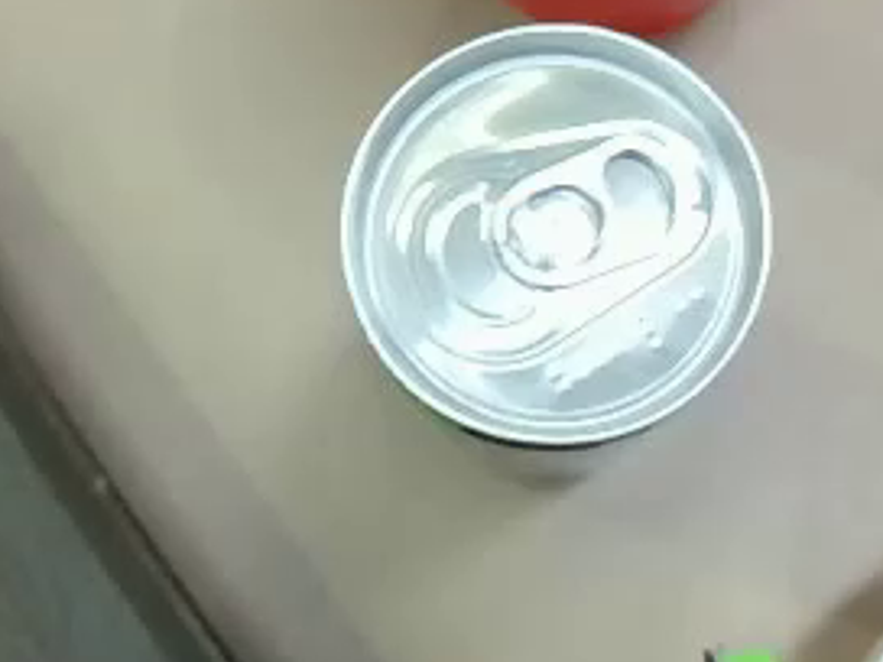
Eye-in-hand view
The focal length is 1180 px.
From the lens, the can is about 13 centimeters away.
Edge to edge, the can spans 5 centimeters.
